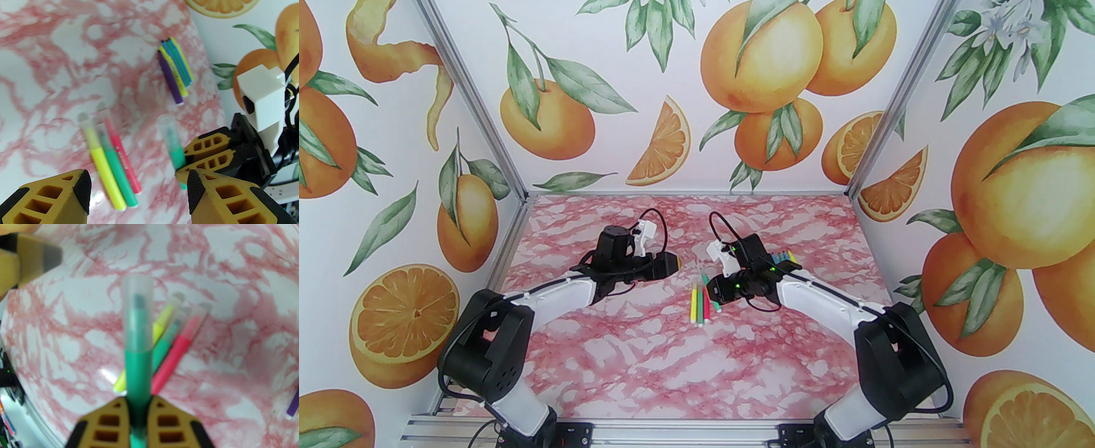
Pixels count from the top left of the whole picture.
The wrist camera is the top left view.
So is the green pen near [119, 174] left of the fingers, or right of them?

left

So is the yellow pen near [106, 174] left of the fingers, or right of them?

left

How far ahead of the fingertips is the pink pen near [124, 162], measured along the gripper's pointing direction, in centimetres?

9.6

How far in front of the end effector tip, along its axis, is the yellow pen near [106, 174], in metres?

0.074

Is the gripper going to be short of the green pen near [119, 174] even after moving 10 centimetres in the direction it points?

No

